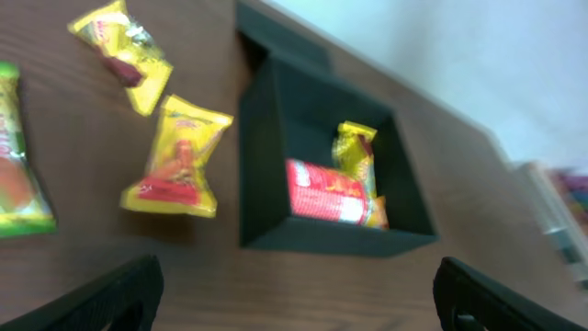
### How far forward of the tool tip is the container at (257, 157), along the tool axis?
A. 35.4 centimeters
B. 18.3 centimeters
B

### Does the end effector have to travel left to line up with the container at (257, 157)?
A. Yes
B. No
A

